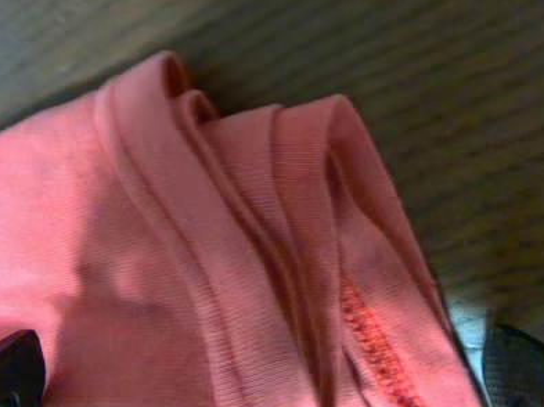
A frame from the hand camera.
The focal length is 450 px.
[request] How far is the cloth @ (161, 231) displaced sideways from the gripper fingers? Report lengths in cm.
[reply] left by 2.2
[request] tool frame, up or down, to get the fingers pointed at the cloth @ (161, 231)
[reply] up
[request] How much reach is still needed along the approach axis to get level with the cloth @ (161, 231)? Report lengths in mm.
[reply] 15
